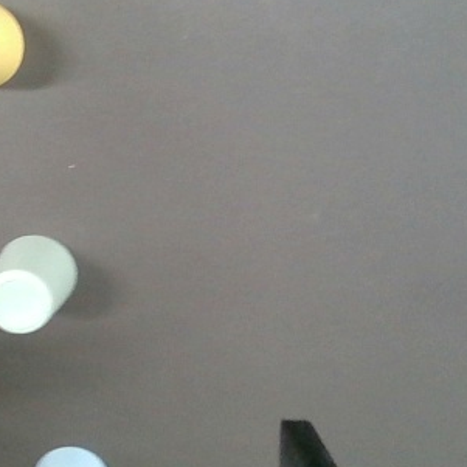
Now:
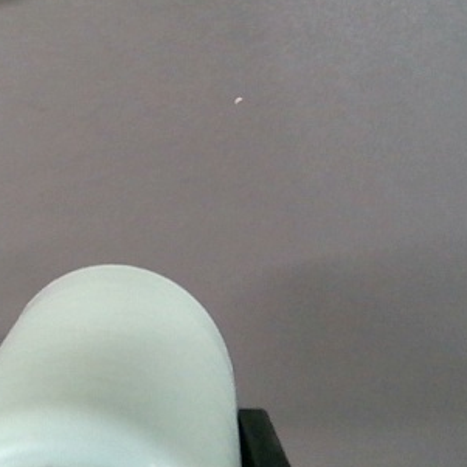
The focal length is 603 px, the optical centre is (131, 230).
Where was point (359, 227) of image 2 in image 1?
[127, 234]
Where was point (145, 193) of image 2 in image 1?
[20, 207]
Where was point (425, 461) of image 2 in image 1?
[154, 352]
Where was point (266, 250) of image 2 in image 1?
[80, 241]
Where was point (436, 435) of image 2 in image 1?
[160, 339]
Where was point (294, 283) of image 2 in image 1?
[93, 259]
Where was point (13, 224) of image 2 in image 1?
out of view
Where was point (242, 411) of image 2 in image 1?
on the gripper
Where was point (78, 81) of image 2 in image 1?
out of view
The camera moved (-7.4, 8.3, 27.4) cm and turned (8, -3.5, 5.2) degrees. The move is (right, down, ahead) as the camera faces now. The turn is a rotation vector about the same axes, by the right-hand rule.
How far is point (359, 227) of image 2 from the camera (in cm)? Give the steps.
Match in image 1: (127, 234)
Lens distortion: small
With the camera's turn undone = (127, 234) rotated by (-8, 3.5, -5.2) degrees = (168, 317)
Disparity in x = 168 - 359 = -191 px
Pixels from centre = 168 - 131 = 37 px
Depth = (focal length * move right - pixels from centre * move ahead) / disparity = (603 * (-7.4) - 37 * 27.4) / (-191) = (-4462.2 - 1013.8) / (-191) = -5476 / (-191) = 28.7 cm
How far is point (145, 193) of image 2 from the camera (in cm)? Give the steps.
Match in image 1: (20, 207)
Lens distortion: small
With the camera's turn undone = (20, 207) rotated by (-8, 3.5, -5.2) degrees = (59, 300)
Disparity in y = 300 - 193 = 107 px
Pixels from centre = 300 - 230 = 70 px
Depth = (focal length * move down - pixels from centre * move ahead) / disparity = (603 * 8.3 - 70 * 27.4) / 107 = (5004.9 - 1918) / 107 = 3086.9 / 107 = 28.8 cm
